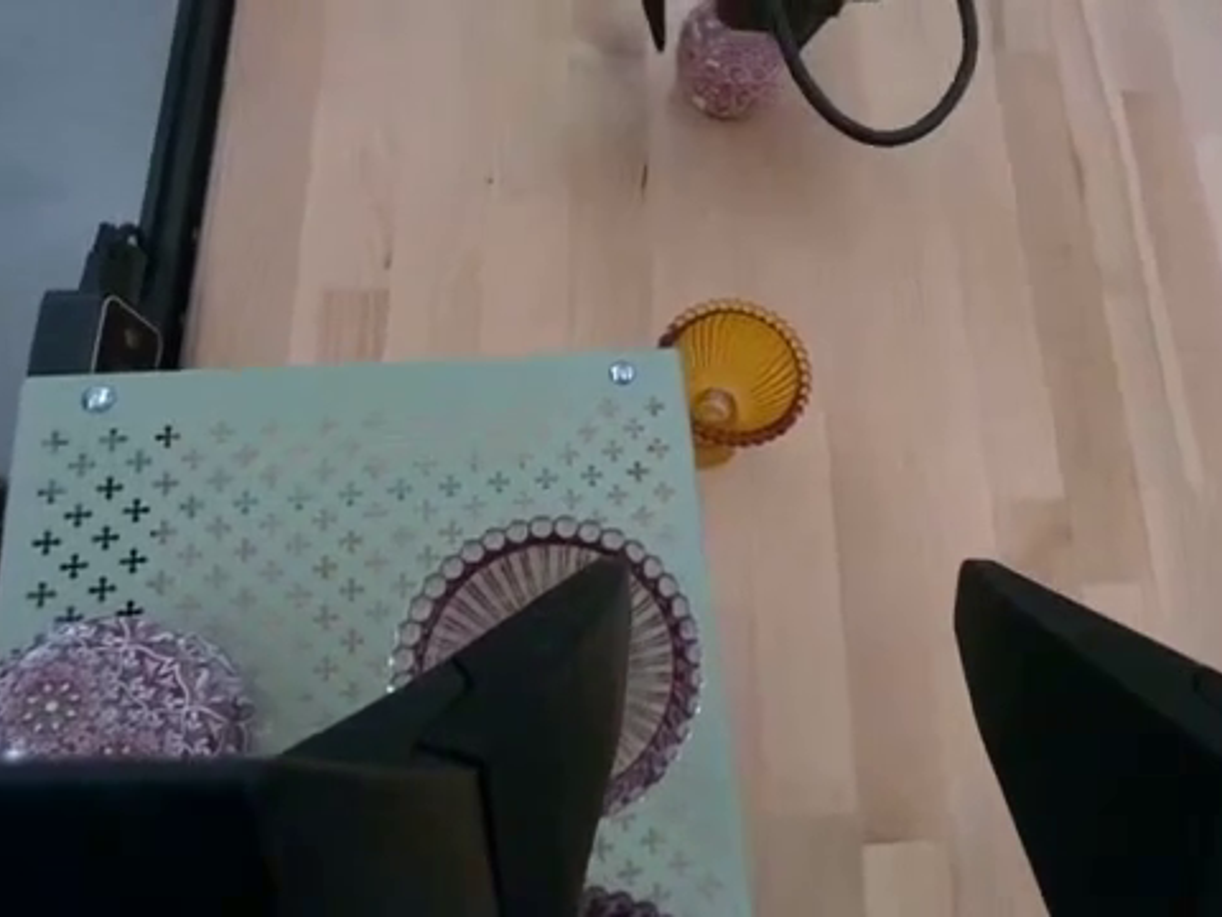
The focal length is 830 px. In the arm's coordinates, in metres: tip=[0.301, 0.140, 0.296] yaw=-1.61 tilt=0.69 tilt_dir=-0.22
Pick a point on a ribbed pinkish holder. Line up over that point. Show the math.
Ribbed pinkish holder: at (650, 668)
Where the gripper would land: (653, 686)
Gap right in the picture ~ -0.015 m
Gap up in the picture ~ -0.005 m, ignoring height (the point only appears above the landing spot because of the viewpoint)
Picture right, in the arm's axes = (cos(yaw), sin(yaw)) = (cos(-1.61), sin(-1.61)) = (-0.039, -0.999)
Picture up, in the arm's axes = (-sin(yaw), cos(yaw)) = (0.999, -0.039)
Move = gap right * picture right + gap up * picture up = -0.015 * (-0.039, -0.999) + (-0.005) * (0.999, -0.039) = (-0.004, 0.015) m
New position = tip + move = (0.301, 0.140) + (-0.004, 0.015) = (0.297, 0.155) m
Distance to move = sqrt((-0.004)**2 + 0.015**2) = 0.016 m
Lined up to begin with (within 0.02 m)? 0.016 < 0.02, so yes
